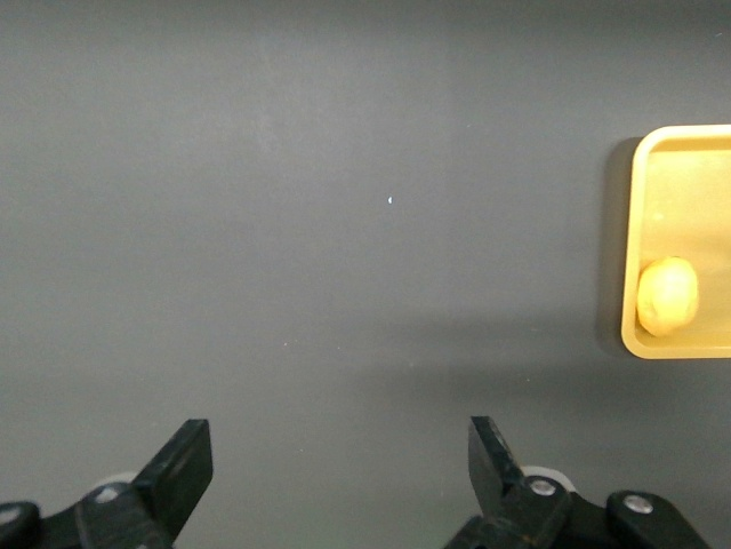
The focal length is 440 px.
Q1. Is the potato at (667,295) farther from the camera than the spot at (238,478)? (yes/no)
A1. No

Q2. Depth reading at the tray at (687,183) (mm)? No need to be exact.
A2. Around 507mm

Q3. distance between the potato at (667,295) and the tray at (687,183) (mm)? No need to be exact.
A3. Around 138mm

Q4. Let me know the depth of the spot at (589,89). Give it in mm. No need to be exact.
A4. Around 497mm

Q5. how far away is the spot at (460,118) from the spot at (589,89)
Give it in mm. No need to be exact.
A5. Around 148mm

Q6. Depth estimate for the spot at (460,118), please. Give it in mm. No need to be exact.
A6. Around 505mm

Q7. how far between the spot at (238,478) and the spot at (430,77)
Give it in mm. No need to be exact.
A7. Around 553mm

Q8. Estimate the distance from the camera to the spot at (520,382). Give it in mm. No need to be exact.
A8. Around 550mm

